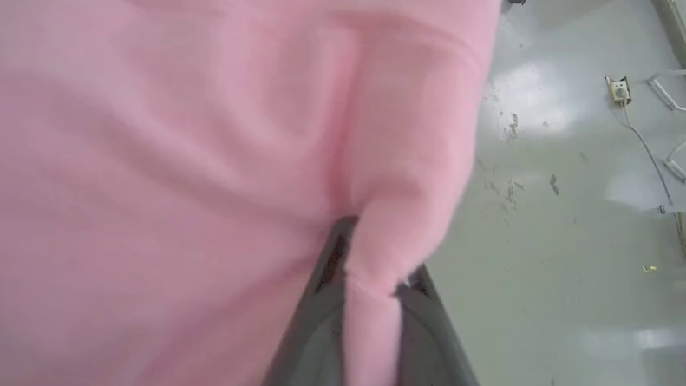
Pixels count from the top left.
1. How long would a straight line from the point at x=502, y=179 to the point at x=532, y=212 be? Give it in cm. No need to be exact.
roughly 14 centimetres
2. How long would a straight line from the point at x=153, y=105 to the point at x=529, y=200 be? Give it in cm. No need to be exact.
roughly 111 centimetres
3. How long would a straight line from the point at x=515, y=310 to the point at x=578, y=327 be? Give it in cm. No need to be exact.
roughly 28 centimetres
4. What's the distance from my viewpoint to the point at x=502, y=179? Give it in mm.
The camera is 1030 millimetres from the point at x=502, y=179.
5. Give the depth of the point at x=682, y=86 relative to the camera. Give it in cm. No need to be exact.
Around 206 centimetres.
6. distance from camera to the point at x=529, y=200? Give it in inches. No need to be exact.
Close to 43 inches.
